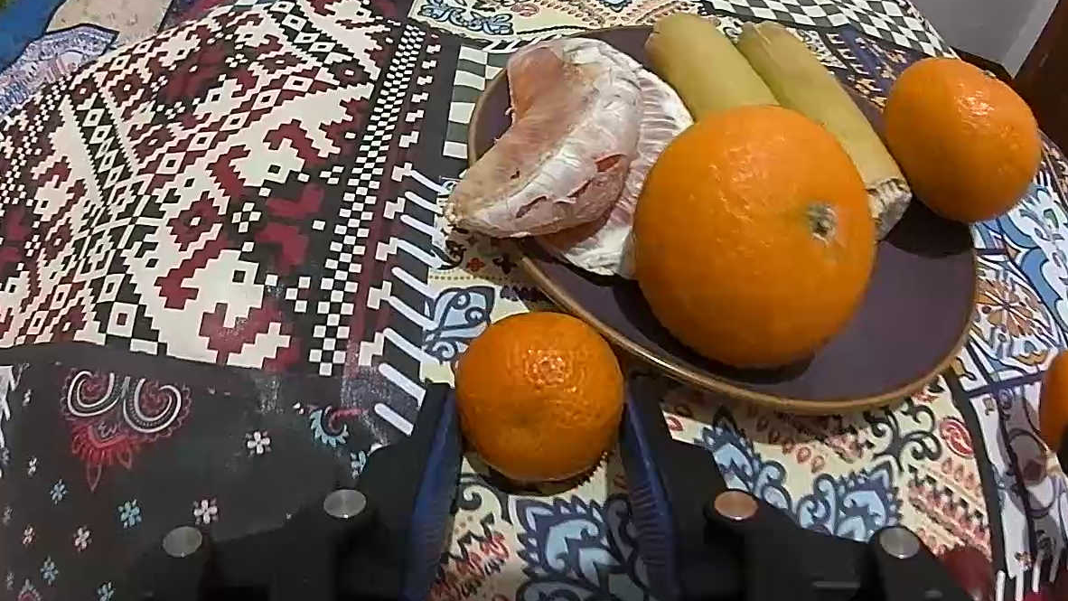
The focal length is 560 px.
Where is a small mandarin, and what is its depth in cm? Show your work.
Pixel: (539, 395)
Edge pixels: (456, 399), (624, 399)
Apparent size = 624 - 456 = 168 px
Real size: about 3.4 cm
Depth = focal length * real size / apparent size = 560 * 3.4 / 168 = 11.3 cm
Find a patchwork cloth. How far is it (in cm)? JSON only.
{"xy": [181, 183], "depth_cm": 15.4}
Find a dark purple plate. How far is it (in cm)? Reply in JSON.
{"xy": [894, 327], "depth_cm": 14.8}
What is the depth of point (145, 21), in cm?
55.1
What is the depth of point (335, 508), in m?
0.07
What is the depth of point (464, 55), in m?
0.24
